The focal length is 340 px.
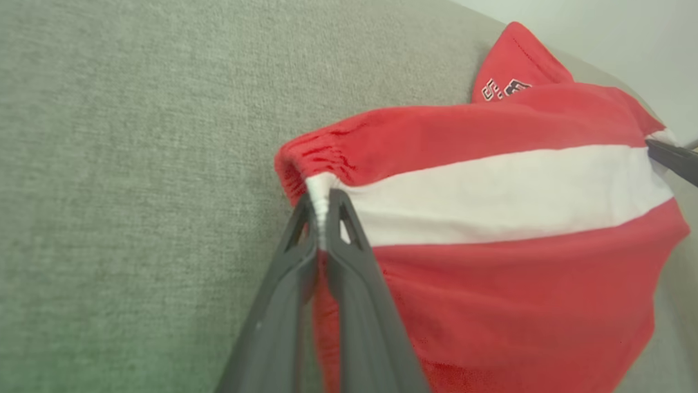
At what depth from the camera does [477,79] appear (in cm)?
24.6

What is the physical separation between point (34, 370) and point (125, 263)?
0.033m

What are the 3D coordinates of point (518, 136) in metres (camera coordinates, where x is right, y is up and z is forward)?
(0.086, 0.031, 0.178)

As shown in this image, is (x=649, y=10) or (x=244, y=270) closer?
(x=244, y=270)

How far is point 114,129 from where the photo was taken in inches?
4.23

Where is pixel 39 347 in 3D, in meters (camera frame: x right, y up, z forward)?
(-0.078, -0.039, 0.076)

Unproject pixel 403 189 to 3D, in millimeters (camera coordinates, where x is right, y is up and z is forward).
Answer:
(22, 3, 139)

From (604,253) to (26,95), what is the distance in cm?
25.7

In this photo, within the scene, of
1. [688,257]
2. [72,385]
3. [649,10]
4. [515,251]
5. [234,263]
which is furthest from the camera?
[649,10]

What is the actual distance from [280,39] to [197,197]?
101mm

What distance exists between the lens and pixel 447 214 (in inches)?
5.62

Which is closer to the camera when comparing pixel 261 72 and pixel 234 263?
pixel 234 263

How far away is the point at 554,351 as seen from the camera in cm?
15.0

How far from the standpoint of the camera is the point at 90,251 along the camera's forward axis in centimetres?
9.0

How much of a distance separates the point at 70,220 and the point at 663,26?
0.942 meters

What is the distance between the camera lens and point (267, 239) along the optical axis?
0.385 ft

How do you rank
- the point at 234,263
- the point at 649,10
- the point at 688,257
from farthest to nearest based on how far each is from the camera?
the point at 649,10
the point at 688,257
the point at 234,263

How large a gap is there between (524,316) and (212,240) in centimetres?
12.8

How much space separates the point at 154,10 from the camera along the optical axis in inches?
5.51

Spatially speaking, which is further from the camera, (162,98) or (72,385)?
(162,98)

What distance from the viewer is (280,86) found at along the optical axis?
0.153m

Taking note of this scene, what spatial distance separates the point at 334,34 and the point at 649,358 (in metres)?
0.265

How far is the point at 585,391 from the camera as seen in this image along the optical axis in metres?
0.153
